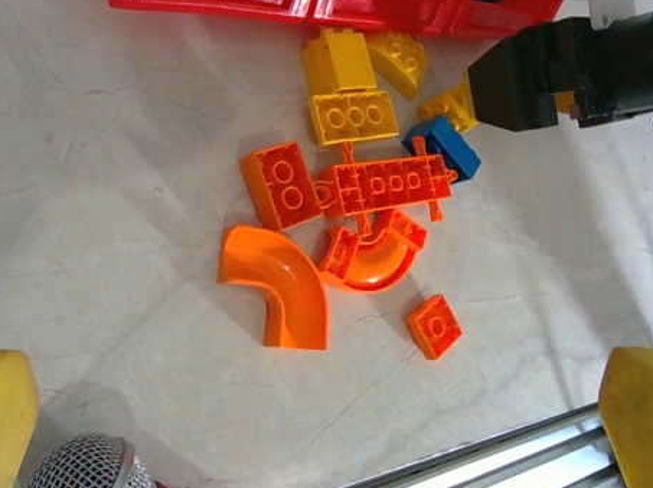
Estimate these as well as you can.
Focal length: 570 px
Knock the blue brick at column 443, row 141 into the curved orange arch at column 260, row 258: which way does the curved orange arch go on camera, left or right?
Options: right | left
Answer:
left
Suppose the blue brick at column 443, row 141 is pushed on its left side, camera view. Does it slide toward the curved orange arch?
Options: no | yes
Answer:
no
